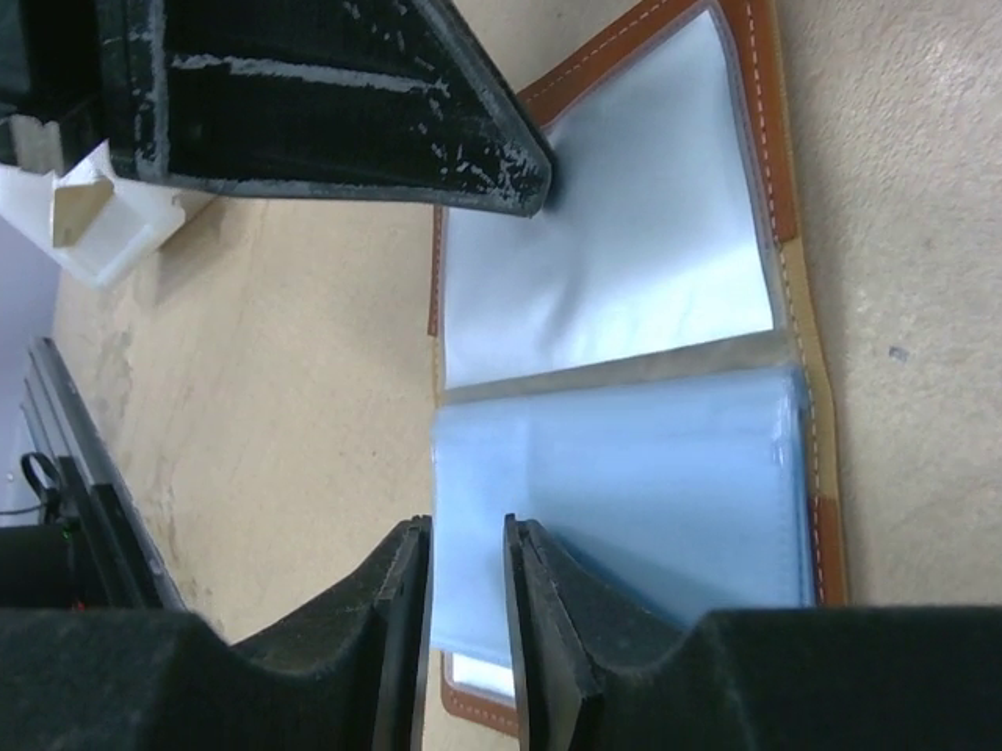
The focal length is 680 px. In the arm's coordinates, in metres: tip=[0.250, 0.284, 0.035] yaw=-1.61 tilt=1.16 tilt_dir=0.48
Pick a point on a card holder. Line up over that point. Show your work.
Card holder: pixel (675, 313)
Spot straight below the gripper: (546, 500)
Error right in the picture ~ 0.041 m
Error up in the picture ~ 0.039 m
Picture right, in the arm's axes = (cos(yaw), sin(yaw)) = (cos(-1.61), sin(-1.61)) = (-0.039, -0.999)
Picture up, in the arm's axes = (-sin(yaw), cos(yaw)) = (0.999, -0.039)
Move = error right * picture right + error up * picture up = 0.041 * (-0.039, -0.999) + 0.039 * (0.999, -0.039) = (0.037, -0.042) m
New position = tip + move = (0.250, 0.284) + (0.037, -0.042) = (0.287, 0.242) m
Length of the move = sqrt(0.037**2 + (-0.042)**2) = 0.056 m
Lined up before moving (within 0.02 m)? 0.056 >= 0.02, so no
